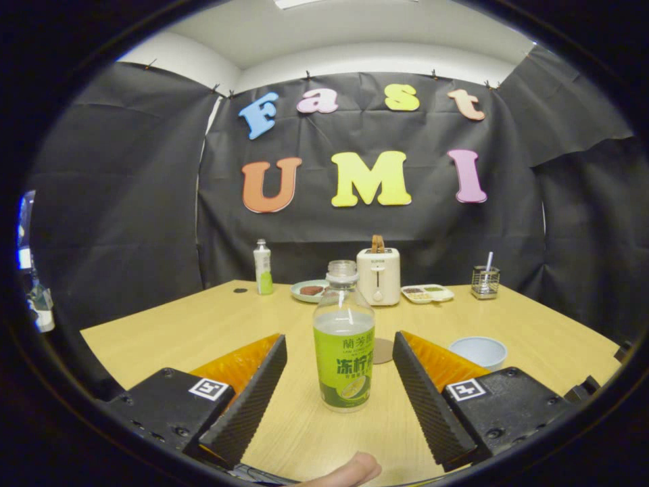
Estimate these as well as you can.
Could you estimate how far the juice bottle at (343, 338) is from the camera? Report lengths in centimetres. Roughly is fine. Say it as you would aloud. seventeen centimetres
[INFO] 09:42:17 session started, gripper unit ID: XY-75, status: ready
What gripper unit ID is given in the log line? The gripper unit ID is XY-75.
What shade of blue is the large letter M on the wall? The letter M on the wall is not blue; it is yellow.
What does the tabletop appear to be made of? The tabletop appears to be made of light-coloured wood.
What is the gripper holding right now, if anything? Nothing, its jaws are open
